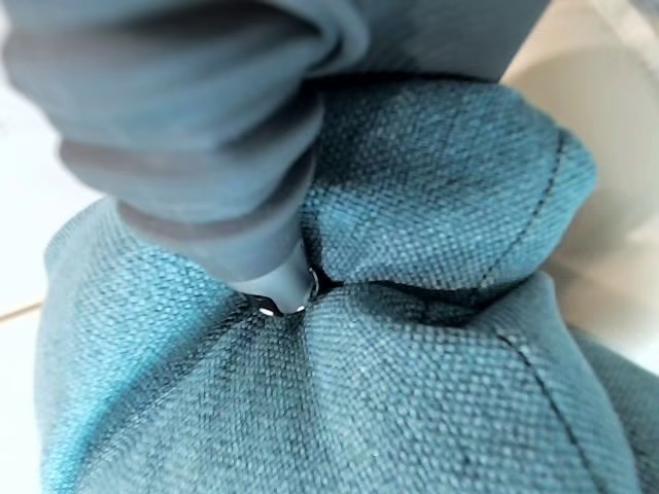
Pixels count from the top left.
- depth to the spot at x=296, y=172: 6.5 centimetres.
- line length the spot at x=517, y=429 to the spot at x=191, y=431: 7.3 centimetres.
- the spot at x=191, y=431 z distance from camera: 8.1 centimetres.
- the spot at x=275, y=222 vs the spot at x=645, y=171 closest: The spot at x=275, y=222.
